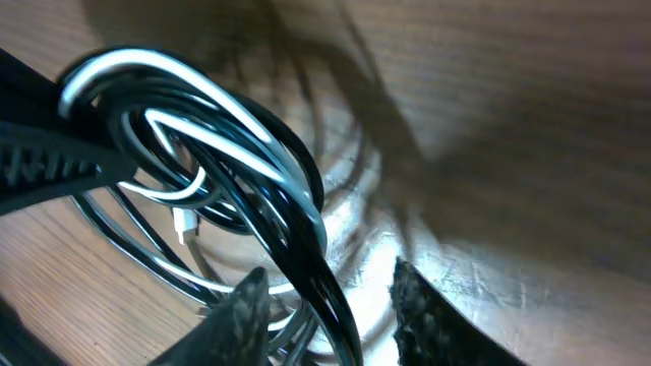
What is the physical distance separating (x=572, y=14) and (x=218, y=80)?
0.403ft

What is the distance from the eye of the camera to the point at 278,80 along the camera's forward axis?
12.7cm

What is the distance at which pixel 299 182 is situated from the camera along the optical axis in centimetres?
9.3

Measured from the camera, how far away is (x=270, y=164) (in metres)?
0.09

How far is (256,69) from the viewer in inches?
5.15

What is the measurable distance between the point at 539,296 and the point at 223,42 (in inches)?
5.77

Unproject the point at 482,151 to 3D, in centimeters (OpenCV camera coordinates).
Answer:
(4.9, -0.9, 10.0)

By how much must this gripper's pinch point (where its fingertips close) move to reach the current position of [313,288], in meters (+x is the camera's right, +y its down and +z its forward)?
(-0.002, -0.004, 0.002)

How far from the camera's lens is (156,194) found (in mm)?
136

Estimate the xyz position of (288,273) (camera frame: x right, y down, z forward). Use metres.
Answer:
(-0.010, 0.027, 0.095)

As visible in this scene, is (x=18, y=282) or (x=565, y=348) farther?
(x=18, y=282)

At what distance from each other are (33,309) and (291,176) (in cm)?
30.4

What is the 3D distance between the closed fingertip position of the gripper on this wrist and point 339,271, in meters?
0.04

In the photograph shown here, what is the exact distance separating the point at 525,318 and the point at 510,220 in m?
0.03

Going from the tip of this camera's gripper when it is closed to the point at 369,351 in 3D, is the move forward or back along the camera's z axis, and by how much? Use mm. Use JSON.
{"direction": "forward", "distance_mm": 35}

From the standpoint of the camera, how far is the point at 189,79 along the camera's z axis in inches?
3.34

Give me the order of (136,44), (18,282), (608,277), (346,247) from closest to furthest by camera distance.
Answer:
(608,277) → (346,247) → (136,44) → (18,282)

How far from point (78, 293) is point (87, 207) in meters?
0.12

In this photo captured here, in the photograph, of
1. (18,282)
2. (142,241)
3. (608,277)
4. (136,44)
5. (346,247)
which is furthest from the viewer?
(18,282)

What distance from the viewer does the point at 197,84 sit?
0.09 metres

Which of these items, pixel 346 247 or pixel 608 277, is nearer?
pixel 608 277

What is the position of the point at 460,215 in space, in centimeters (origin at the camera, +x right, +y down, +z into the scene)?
(4.5, 1.1, 10.6)

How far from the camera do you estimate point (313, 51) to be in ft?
0.39

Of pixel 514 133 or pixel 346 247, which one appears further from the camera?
pixel 346 247

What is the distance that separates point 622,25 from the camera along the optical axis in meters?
0.08

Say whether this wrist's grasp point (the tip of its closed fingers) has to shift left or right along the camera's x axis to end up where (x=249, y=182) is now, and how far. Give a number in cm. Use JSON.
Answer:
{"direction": "left", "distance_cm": 2.0}

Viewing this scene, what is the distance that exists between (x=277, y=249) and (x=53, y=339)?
0.914 feet
